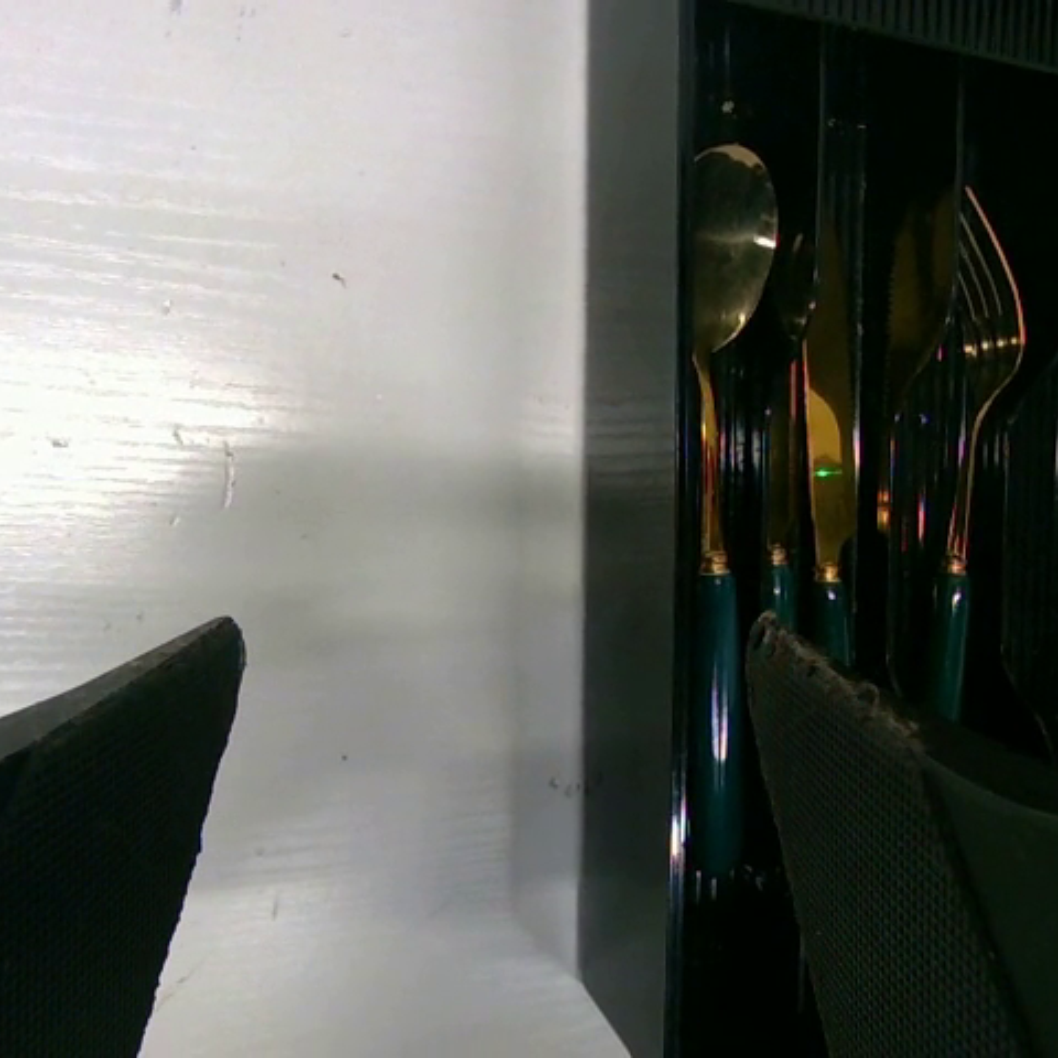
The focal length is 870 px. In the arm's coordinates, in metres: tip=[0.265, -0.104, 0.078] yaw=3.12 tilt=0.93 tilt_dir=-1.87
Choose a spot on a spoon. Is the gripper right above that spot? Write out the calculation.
Spoon: at (737, 214)
Going straight down, the gripper lands at: (405, 602)
Gap right in the image ≈ 0.070 m
Gap up in the image ≈ 0.093 m
Image right, in the arm's axes = (cos(yaw), sin(yaw)) = (cos(3.12), sin(3.12)) = (-1.000, 0.022)
Image up, in the arm's axes = (-sin(yaw), cos(yaw)) = (-0.022, -1.000)
Move = gap right · image right + gap up · image up = 0.070 · (-1.000, 0.022) + 0.093 · (-0.022, -1.000) = (-0.072, -0.091) m
Goal = tip + move = (0.265, -0.104) + (-0.072, -0.091) = (0.193, -0.195) m
Distance to move = √((-0.072)² + (-0.091)²) = 0.116 m
Lined up (within 0.02 m)? 0.116 ≥ 0.02, so no
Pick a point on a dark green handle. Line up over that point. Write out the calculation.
Dark green handle: at (717, 706)
Going straight down, the gripper lands at: (405, 602)
Gap right in the image ≈ 0.077 m
Gap up in the image ≈ -0.026 m
Image right, in the arm's axes = (cos(yaw), sin(yaw)) = (cos(3.12), sin(3.12)) = (-1.000, 0.022)
Image up, in the arm's axes = (-sin(yaw), cos(yaw)) = (-0.022, -1.000)
Move = gap right · image right + gap up · image up = 0.077 · (-1.000, 0.022) + (-0.026) · (-0.022, -1.000) = (-0.076, 0.028) m
Goal = tip + move = (0.265, -0.104) + (-0.076, 0.028) = (0.189, -0.076) m
Distance to move = √((-0.076)² + 0.028²) = 0.081 m
Lined up before the move (within 0.02 m)? 0.081 ≥ 0.02, so no
